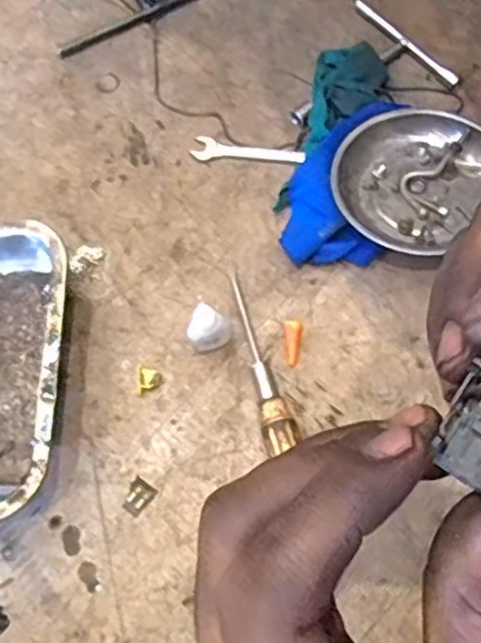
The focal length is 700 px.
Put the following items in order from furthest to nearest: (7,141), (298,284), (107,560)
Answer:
(7,141) → (298,284) → (107,560)

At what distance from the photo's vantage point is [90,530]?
515 millimetres

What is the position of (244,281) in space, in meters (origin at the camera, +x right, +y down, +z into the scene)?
(0.003, -0.033, 0.567)

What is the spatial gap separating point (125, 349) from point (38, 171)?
186 mm

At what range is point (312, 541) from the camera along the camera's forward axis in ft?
0.427

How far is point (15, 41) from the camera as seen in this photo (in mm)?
664

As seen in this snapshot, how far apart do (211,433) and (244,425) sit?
0.082 ft

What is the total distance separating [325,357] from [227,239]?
0.128 metres

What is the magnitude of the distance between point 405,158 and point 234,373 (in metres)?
0.230

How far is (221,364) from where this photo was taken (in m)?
0.547

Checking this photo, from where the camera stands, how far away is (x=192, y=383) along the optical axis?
0.542 meters

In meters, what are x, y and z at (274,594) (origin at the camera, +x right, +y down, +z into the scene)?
(0.006, 0.048, 0.127)

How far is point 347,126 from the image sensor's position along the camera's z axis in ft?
1.868

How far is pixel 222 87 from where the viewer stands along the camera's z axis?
0.632 m

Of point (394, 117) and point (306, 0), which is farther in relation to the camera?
point (306, 0)

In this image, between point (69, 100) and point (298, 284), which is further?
point (69, 100)

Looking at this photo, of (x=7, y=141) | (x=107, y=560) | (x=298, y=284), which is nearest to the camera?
(x=107, y=560)

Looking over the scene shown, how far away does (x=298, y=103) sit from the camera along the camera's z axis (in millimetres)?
614

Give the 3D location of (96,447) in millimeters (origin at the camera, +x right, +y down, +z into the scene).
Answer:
(-107, 93, 533)

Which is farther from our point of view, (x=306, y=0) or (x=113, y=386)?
(x=306, y=0)

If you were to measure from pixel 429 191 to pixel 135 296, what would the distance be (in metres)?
0.255

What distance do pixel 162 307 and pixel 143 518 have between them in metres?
0.159

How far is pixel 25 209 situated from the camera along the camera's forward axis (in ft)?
1.961
